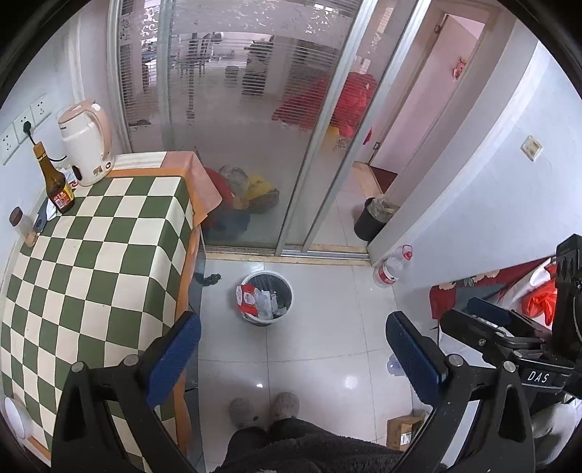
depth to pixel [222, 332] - 1.04 m
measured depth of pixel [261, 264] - 1.30 m
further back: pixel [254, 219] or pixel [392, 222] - pixel [392, 222]
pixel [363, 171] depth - 2.15 m
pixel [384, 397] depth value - 1.07 m
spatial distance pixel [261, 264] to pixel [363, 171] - 1.54 m
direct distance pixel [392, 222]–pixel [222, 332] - 1.19 m
